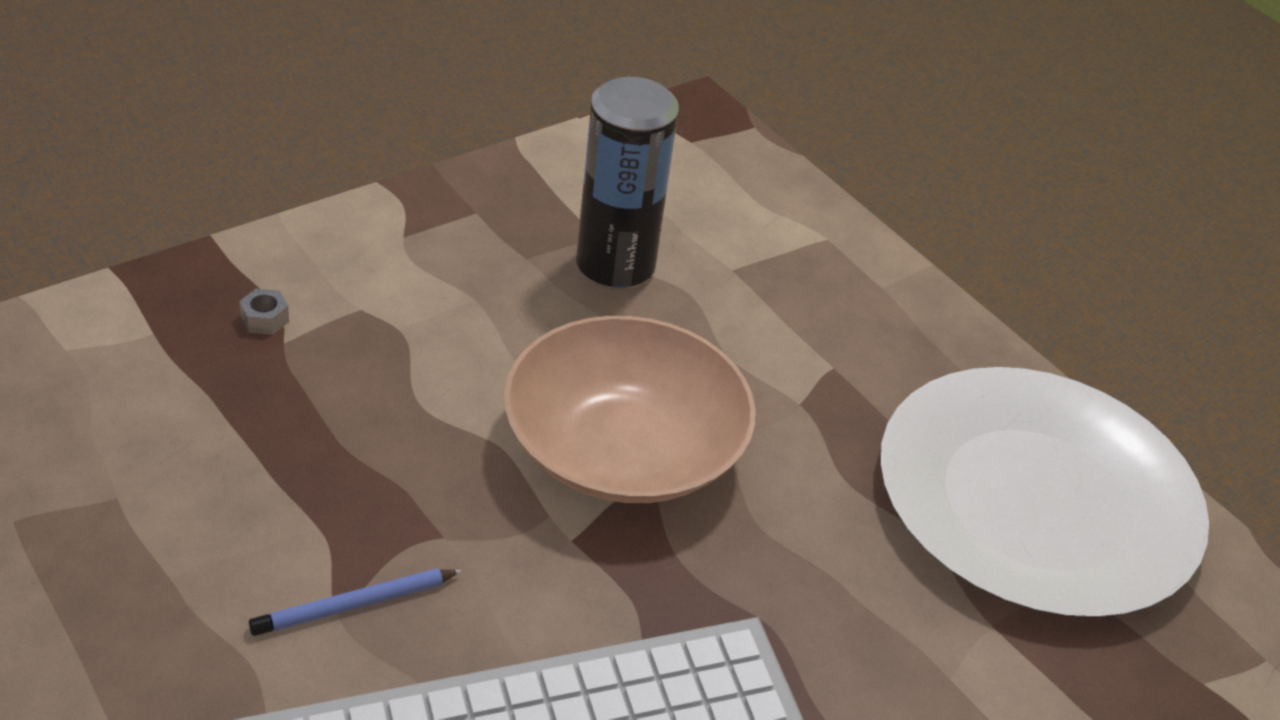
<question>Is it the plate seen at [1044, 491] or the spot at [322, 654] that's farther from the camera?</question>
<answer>the plate seen at [1044, 491]</answer>
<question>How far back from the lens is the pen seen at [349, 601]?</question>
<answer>about 79 cm</answer>
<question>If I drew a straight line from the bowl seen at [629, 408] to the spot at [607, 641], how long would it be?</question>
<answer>about 17 cm</answer>
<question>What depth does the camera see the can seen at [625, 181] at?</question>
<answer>about 93 cm</answer>
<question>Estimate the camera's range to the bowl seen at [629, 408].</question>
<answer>about 91 cm</answer>
